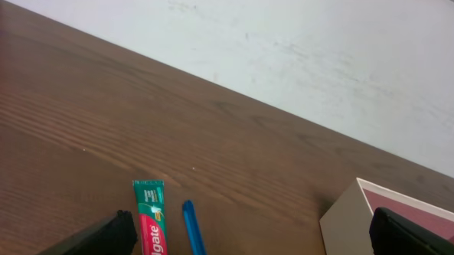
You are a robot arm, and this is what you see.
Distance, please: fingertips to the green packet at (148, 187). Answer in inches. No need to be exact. 9in, roughly.
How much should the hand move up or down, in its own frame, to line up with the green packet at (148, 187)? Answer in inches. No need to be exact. Move 4in down.
